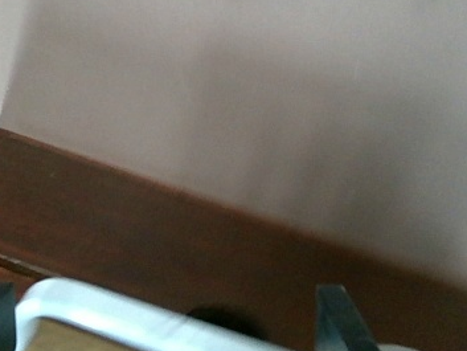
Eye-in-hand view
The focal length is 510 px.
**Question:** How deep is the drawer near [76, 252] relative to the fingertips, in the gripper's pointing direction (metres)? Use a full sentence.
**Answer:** Ignoring sideways offset, the drawer near [76, 252] is ahead of the fingertips along the approach axis by 0.08 m.

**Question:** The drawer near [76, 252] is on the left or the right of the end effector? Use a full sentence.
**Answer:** To line up with the drawer near [76, 252], the gripper must shift left.

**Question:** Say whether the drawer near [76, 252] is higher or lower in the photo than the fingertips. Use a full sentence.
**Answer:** In the photo, the drawer near [76, 252] appears higher than the fingertips.

